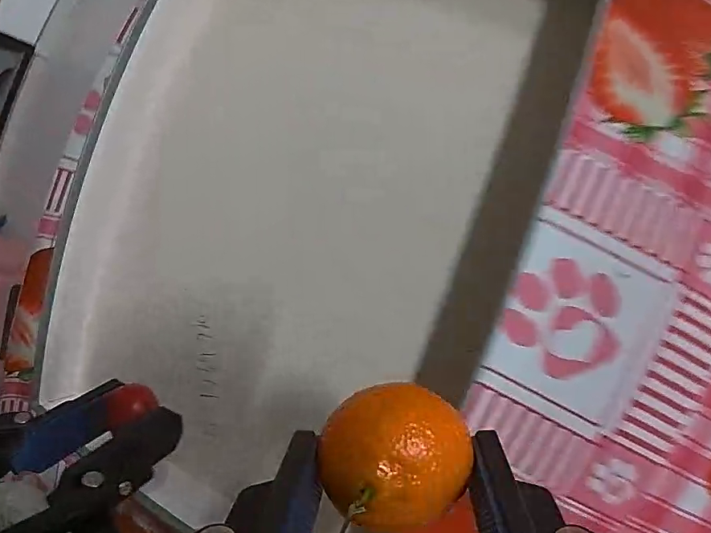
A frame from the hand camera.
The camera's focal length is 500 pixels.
- Is the arm more likely to bump nearby things while moving the tangerine at <396, 455> than while moving the white tray at <329, 125>?
- no
- Is the arm more likely to bump nearby things while moving the tangerine at <396, 455> than while moving the white tray at <329, 125>?
- no
